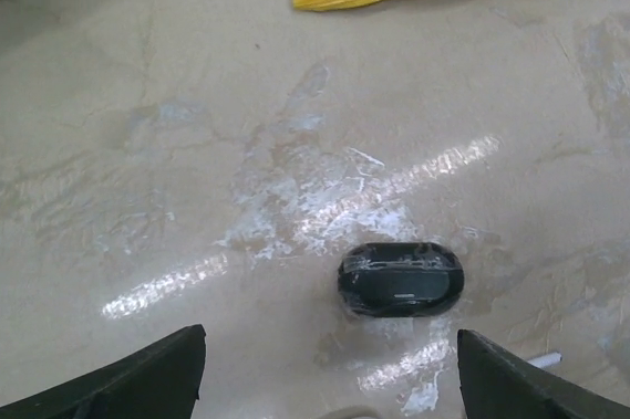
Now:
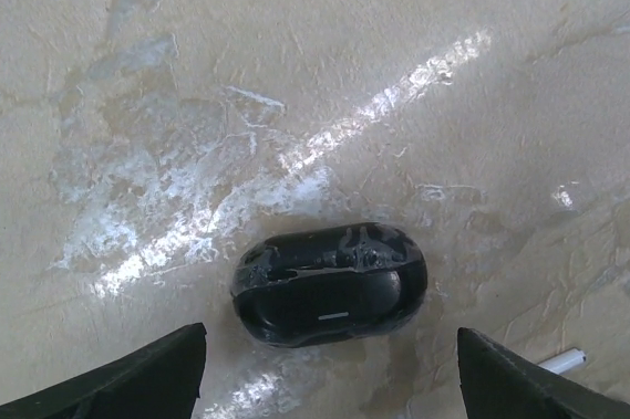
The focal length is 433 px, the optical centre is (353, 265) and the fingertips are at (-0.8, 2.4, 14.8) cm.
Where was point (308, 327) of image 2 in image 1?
[386, 300]
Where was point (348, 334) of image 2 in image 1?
[410, 310]
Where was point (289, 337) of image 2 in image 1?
[373, 306]
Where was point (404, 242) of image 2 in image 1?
[453, 257]
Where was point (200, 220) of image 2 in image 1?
[319, 228]
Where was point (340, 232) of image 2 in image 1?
[415, 245]
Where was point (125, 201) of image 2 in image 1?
[273, 208]
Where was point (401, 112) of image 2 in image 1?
[456, 180]
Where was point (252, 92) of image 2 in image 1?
[366, 154]
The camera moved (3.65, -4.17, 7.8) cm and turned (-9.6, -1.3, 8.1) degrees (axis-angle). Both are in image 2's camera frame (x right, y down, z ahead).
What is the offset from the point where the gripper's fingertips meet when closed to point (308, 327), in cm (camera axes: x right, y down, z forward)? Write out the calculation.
Same point in image 1: (386, 300)
Lens distortion: small
With the camera's turn undone = (386, 300) rotated by (9.6, 1.3, -8.1) degrees = (395, 222)
Parallax in y = 222 - 327 = -105 px
Pixels from centre = 222 - 265 = -43 px
Depth = (focal length * move down - pixels from centre * move ahead) / parallax = (433 * (-4.17) - (-43) * 7.8) / (-105) = (-1805.61 - (-335.4)) / (-105) = -1470.21 / (-105) = 14.0 cm
Right of the camera = (x - centre x) * depth / focal length = (308 - 353) * 14.0 / 433 = -1.5 cm
Down from the camera = (y - centre y) * depth / focal length = (327 - 265) * 14.0 / 433 = 2.0 cm
Offset = (right, down, depth) - fingertips = (-1.5, 2.0, 14.0) - (-0.8, 2.4, 14.8) = (-0.7, -0.4, -0.8) cm
Between the fingers? yes
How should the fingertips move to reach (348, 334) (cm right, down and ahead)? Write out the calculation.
Same point in image 1: (410, 310)
Lens distortion: small
With the camera's turn undone = (410, 310) rotated by (9.6, 1.3, -8.1) degrees = (421, 228)
Parallax in y = 228 - 334 = -106 px
Pixels from centre = 228 - 265 = -37 px
Depth = (focal length * move down - pixels from centre * move ahead) / parallax = (433 * (-4.17) - (-37) * 7.8) / (-106) = (-1805.61 - (-288.6)) / (-106) = -1517.01 / (-106) = 14.3 cm
Right of the camera = (x - centre x) * depth / focal length = (348 - 353) * 14.3 / 433 = -0.2 cm
Down from the camera = (y - centre y) * depth / focal length = (334 - 265) * 14.3 / 433 = 2.3 cm
Offset = (right, down, depth) - fingertips = (-0.2, 2.3, 14.3) - (-0.8, 2.4, 14.8) = (0.6, -0.1, -0.5) cm
Between the fingers? yes
